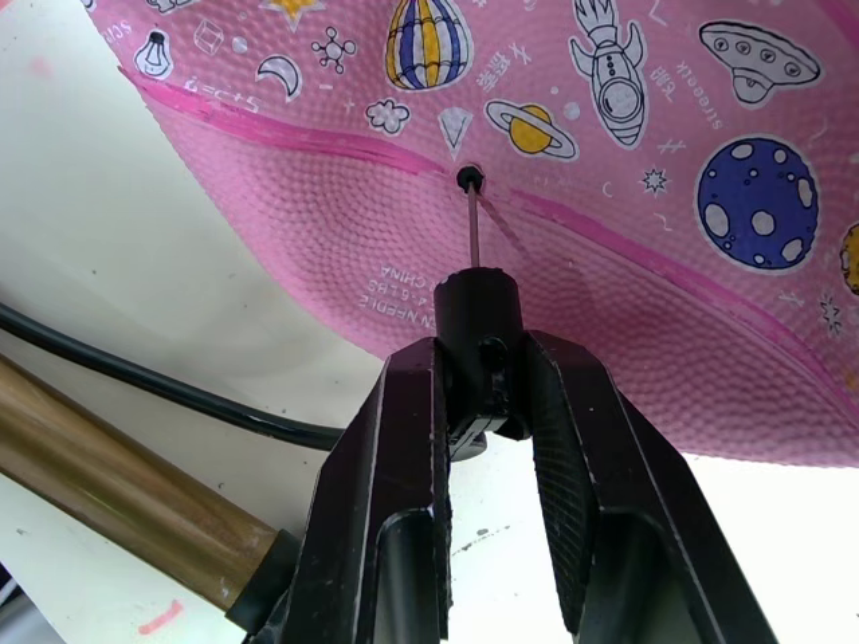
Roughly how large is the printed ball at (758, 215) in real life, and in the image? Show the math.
Actual span ≈ 2.2 cm
Endpoints: (758, 138), (758, 269)
Span in pixels = 269 − 138 = 131 px
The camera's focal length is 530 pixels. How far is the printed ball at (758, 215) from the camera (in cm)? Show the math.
Depth = focal length × actual span / span in pixels = 530 × 2.2 / 131 = 8.9 cm
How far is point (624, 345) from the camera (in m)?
0.10
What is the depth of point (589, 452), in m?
0.06
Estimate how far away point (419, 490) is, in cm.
6.0
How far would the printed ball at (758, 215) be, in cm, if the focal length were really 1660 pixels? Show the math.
Depth = focal length × actual span / span in pixels = 1660 × 2.2 / 131 = 27.9 cm
